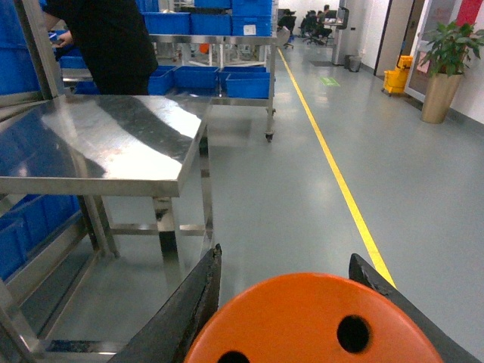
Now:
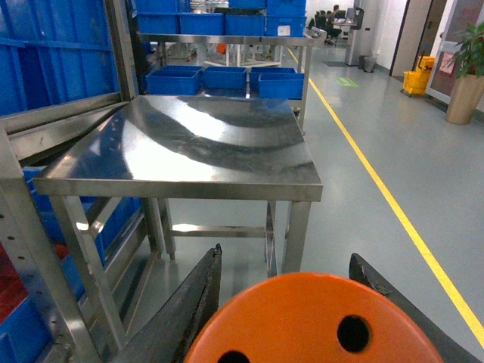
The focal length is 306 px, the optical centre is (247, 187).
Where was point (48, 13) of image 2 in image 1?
out of view
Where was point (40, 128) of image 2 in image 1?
out of view
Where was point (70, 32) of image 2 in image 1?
out of view
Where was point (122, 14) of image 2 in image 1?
[33, 12]
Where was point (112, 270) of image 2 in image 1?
[36, 267]
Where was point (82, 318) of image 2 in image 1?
out of view
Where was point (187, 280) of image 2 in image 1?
on the gripper
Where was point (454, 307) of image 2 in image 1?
hidden
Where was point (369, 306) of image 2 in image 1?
on the gripper
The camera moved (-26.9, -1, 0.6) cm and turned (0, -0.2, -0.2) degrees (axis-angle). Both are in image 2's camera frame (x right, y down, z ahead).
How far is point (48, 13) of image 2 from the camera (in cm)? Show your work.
Same point in image 1: out of view, so can't triangulate
Depth by eye ≈ 73.9 cm
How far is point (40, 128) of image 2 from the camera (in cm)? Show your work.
Same point in image 1: out of view, so can't triangulate
Depth by eye ≈ 61.0 cm
